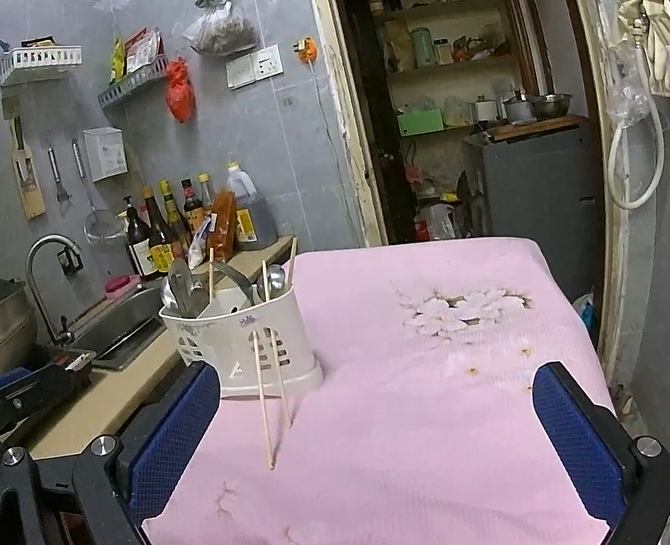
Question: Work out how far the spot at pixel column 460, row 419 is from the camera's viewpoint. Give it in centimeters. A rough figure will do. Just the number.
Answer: 33

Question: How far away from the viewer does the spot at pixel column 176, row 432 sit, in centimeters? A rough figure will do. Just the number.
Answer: 8

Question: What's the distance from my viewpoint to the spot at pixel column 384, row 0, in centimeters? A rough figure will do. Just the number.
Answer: 178

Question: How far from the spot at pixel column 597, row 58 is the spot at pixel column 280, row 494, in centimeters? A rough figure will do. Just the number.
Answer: 112

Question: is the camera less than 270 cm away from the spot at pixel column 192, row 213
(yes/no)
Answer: Yes

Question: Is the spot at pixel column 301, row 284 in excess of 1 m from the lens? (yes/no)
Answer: No

